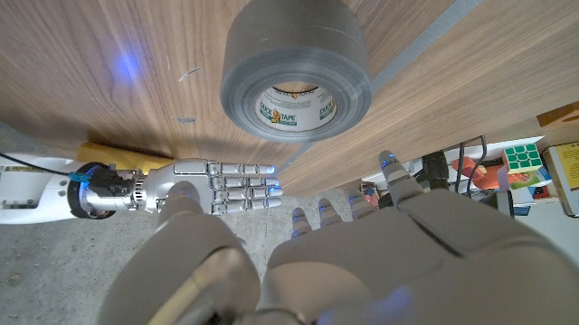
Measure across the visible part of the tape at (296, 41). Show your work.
Physical size ≈ 10.8 cm
Edges: (223, 71), (367, 71)
Apparent size = 367 - 223 = 144 px
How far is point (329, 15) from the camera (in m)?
0.140
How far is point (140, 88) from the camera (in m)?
0.239
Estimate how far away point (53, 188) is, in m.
0.257
